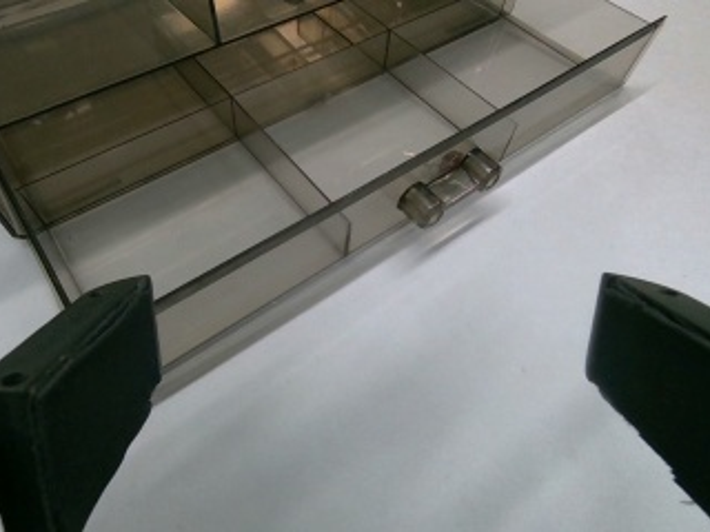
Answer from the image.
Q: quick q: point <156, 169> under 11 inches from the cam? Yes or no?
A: yes
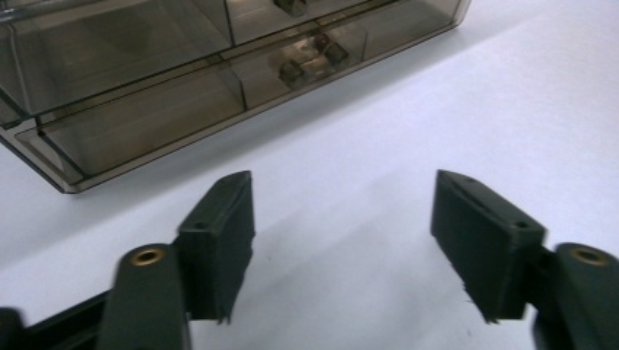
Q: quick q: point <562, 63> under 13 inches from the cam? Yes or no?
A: yes
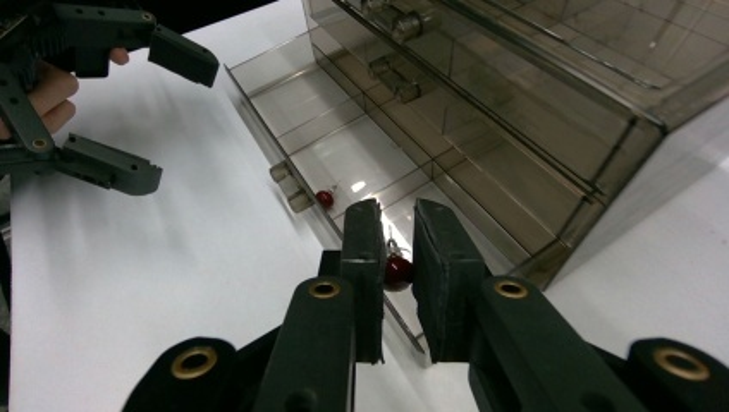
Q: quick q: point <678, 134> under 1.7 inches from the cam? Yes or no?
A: no
